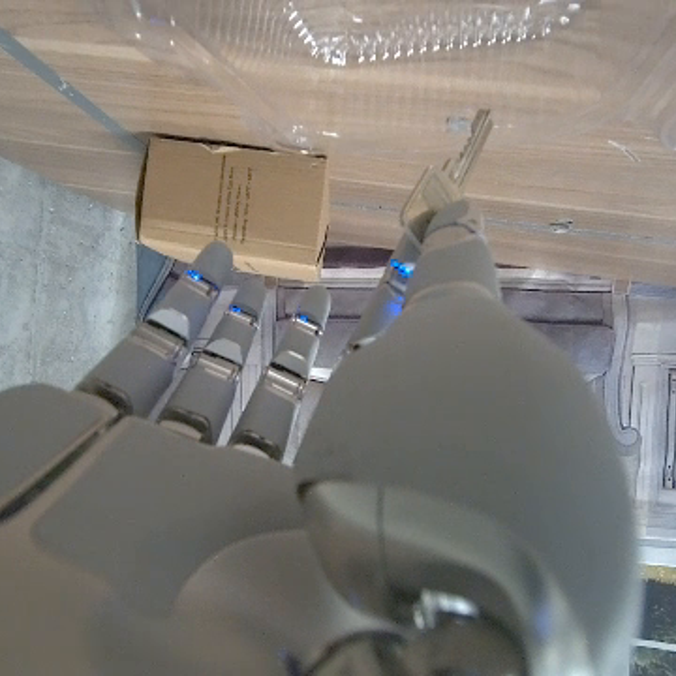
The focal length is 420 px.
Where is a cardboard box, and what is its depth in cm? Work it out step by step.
Pixel: (243, 196)
Endpoints: (141, 194), (327, 221)
Size in the image = sqrt((327 - 141)^2 + (221 - 194)^2) = 188 px
True size: about 15.3 cm
Distance = focal length * true size / size in the image = 420 * 15.3 / 188 = 34.2 cm
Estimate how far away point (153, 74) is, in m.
0.249
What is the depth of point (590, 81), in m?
0.195
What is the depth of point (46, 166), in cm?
49.8
